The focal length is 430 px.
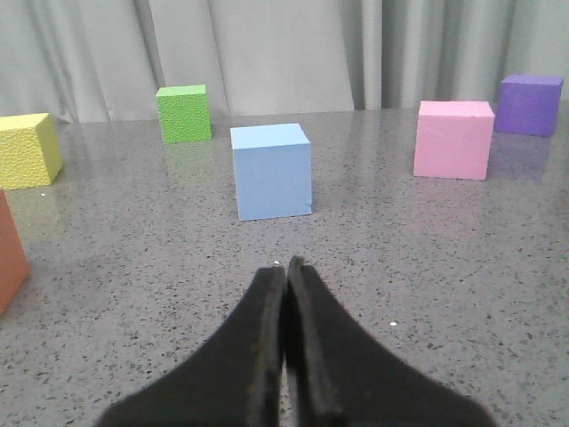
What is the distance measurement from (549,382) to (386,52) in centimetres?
57.0

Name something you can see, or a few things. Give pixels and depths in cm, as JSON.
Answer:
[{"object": "yellow cube", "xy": [28, 150], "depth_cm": 42.2}, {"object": "green cube", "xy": [183, 113], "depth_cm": 54.2}]

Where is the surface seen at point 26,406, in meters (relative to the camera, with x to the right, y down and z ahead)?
(-0.114, 0.094, 0.193)

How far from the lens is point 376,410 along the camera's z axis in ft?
0.19

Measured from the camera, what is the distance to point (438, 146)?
1.305ft

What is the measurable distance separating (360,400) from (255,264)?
23.0 centimetres

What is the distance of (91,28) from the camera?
0.62m

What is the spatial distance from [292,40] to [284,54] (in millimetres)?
24

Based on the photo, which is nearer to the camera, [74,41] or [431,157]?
[431,157]

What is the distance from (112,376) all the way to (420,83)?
61.5 cm

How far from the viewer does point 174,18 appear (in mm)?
610

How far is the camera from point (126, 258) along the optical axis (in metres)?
0.30

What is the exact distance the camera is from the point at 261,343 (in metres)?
0.08

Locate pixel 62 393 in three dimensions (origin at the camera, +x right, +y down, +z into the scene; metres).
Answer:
(-0.101, 0.090, 0.199)

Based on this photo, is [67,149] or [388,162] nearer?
[388,162]

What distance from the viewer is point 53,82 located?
0.66 m

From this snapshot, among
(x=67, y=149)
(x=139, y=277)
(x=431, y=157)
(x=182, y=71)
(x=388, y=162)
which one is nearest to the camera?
(x=139, y=277)

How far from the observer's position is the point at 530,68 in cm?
68.3
